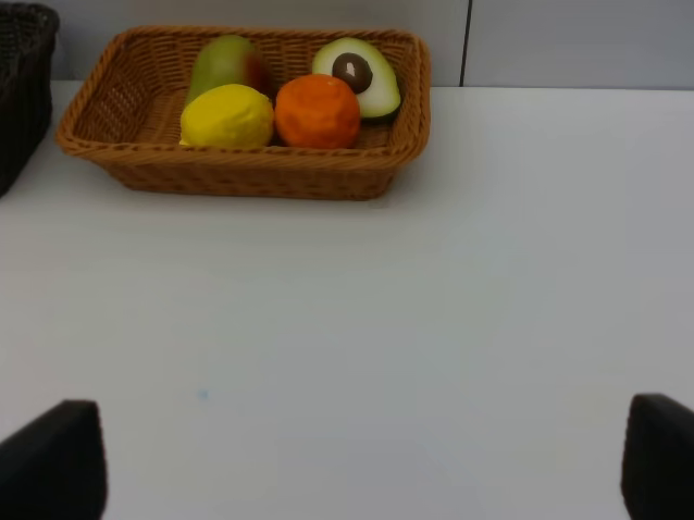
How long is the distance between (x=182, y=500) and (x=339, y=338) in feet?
0.48

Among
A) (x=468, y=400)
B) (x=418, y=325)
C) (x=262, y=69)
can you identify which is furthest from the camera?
(x=262, y=69)

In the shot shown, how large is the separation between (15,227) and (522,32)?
1.581ft

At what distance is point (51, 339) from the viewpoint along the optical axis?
1.552 ft

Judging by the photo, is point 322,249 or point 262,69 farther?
point 262,69

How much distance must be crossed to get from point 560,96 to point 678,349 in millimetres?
306

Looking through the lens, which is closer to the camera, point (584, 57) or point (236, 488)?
point (236, 488)

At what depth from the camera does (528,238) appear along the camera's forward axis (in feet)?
1.72

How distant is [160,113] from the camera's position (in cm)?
63.6

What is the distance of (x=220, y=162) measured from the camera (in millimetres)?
501

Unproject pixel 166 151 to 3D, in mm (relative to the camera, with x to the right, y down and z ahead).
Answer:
(-137, -83, 504)

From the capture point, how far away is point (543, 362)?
444mm

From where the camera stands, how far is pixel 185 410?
42.9 centimetres

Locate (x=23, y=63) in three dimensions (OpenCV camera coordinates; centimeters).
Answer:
(-26.3, -16.0, 54.0)

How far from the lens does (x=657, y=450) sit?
0.351ft

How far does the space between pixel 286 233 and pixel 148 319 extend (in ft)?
0.42

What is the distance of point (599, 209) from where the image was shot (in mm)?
544

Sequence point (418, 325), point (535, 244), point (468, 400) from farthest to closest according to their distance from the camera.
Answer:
point (535, 244) → point (418, 325) → point (468, 400)

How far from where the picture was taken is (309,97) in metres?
0.55

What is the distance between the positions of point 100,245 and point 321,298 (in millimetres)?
191

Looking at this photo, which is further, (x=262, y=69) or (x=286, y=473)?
(x=262, y=69)

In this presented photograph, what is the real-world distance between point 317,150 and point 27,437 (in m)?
0.42

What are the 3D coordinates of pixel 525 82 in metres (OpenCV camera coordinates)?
(0.177, -0.176, 0.657)
